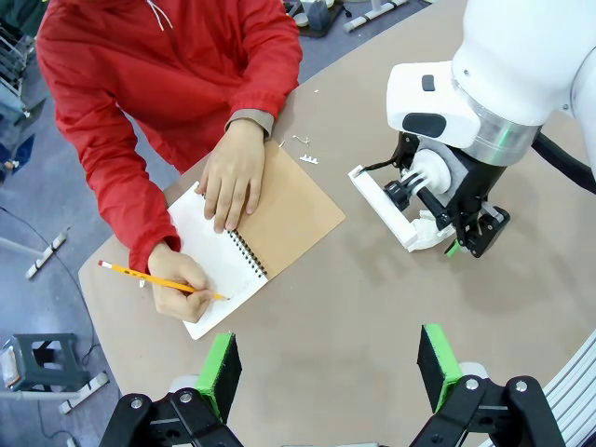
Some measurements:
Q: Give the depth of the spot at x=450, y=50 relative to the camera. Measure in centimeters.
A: 49.5
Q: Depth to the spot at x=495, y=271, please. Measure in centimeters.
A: 37.9
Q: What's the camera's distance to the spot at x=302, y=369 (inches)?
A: 16.1
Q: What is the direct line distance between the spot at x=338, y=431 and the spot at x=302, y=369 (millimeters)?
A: 96
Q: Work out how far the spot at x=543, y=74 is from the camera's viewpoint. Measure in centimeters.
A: 14.8
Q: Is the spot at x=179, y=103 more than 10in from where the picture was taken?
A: Yes.
